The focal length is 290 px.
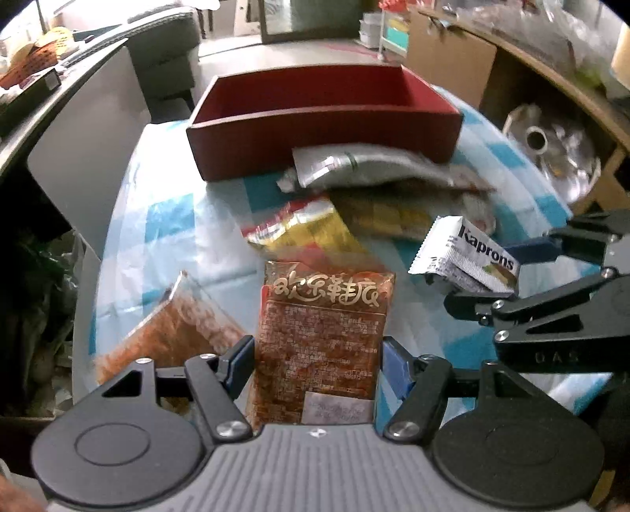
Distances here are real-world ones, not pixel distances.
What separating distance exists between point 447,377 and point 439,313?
0.471 ft

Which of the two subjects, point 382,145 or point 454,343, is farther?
point 382,145

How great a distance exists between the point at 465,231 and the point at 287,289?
4.94 inches

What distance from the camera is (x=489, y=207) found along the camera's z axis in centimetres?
25.2

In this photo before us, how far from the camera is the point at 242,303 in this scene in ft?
0.71

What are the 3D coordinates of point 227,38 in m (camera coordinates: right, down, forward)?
(-0.686, -1.809, 1.628)

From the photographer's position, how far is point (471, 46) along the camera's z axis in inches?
20.21

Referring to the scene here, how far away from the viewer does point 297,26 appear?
1376mm

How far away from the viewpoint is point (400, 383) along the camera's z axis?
0.11 meters

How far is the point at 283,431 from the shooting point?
0.06m

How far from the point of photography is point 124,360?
0.536 ft

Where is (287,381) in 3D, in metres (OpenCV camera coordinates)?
(-0.014, 0.052, 0.133)

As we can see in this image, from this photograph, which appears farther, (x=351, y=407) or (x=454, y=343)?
(x=454, y=343)

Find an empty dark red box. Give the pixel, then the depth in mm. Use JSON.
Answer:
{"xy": [323, 122], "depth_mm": 248}

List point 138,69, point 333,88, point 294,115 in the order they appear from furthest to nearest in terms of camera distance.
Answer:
1. point 138,69
2. point 333,88
3. point 294,115

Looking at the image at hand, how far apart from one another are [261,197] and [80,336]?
27.9cm

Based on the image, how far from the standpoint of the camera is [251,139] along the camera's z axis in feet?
0.83

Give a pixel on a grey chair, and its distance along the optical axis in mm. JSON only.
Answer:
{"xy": [83, 158], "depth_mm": 336}

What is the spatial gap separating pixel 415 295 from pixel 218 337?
0.15 m
